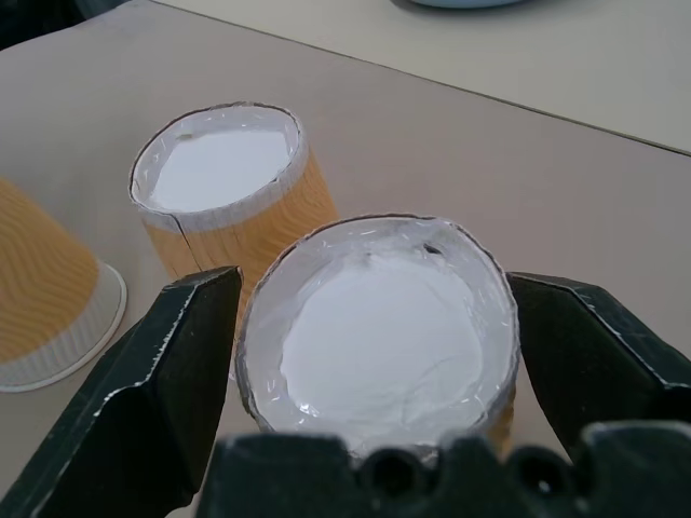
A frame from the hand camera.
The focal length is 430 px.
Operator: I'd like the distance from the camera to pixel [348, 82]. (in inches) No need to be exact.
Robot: 12 inches
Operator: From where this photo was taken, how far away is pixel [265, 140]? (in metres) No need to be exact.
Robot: 0.13 metres
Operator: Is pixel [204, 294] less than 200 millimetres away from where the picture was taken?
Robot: Yes
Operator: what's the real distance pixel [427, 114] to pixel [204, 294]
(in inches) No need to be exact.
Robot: 9 inches
